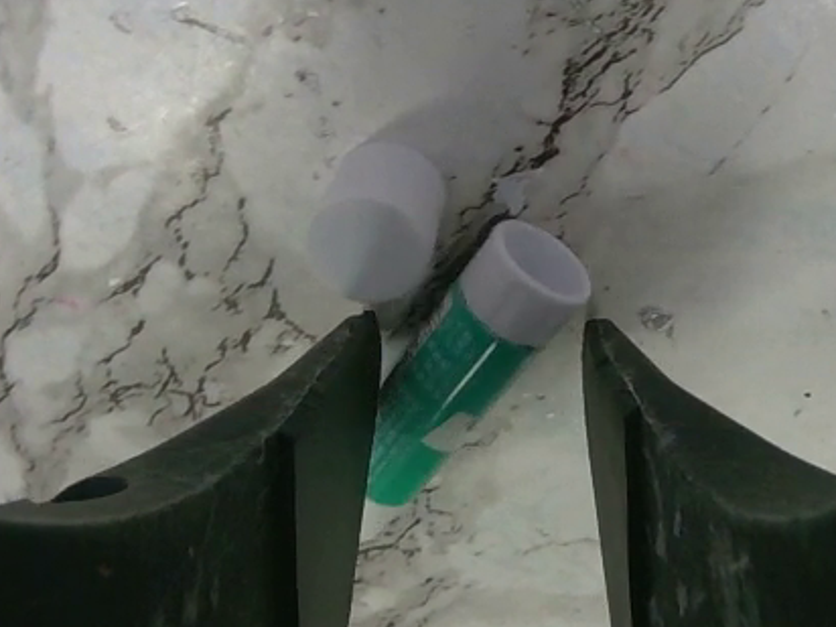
**Question:** What distance separates the small white cap near (372, 236) from the camera? Use a full sentence.
**Answer:** The distance from the camera to the small white cap near (372, 236) is 12.2 cm.

**Question:** Depth reading at the green-and-white glue stick? Use a full sentence.
**Answer:** In this image, the depth of the green-and-white glue stick is roughly 12.7 cm.

**Question:** Judging by the image, how wide do you think the small white cap near (372, 236) is? Use a full sentence.
**Answer:** Measured across, the small white cap near (372, 236) comes to 1.8 cm.

**Question:** How much length does the small white cap near (372, 236) have? Use a full sentence.
**Answer:** End to end, the small white cap near (372, 236) spans about 2.6 cm.

